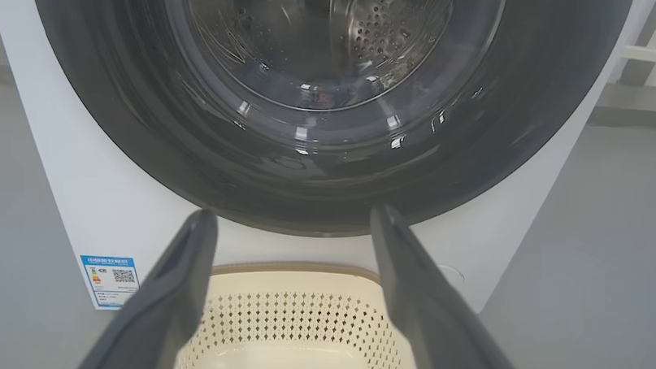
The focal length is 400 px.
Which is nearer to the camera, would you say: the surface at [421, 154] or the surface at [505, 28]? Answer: The surface at [505, 28], I think.
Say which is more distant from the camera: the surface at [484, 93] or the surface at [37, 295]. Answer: The surface at [37, 295] is farther.
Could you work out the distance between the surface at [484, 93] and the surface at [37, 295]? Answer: Close to 63.5 cm.
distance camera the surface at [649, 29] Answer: Roughly 119.2 cm from the viewpoint.
